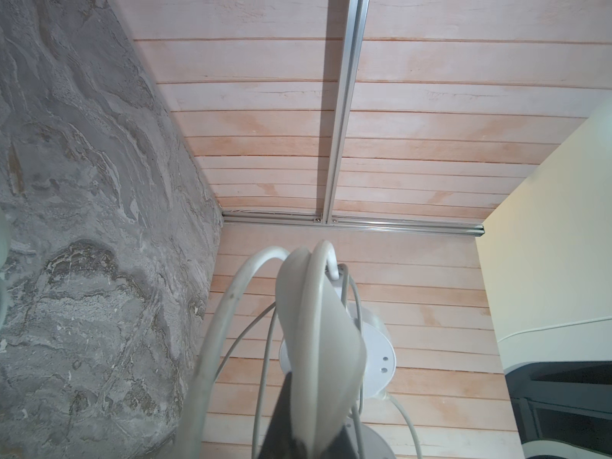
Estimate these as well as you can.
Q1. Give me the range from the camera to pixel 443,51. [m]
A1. Depth: 0.486 metres.

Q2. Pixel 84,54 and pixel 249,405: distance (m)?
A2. Close to 0.806 metres.

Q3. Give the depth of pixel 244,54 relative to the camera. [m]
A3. That's 0.496 metres.

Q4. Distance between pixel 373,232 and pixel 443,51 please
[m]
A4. Close to 0.572 metres.

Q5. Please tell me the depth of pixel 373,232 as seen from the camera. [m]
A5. That's 0.960 metres.

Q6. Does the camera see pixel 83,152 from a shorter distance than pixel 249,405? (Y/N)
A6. Y

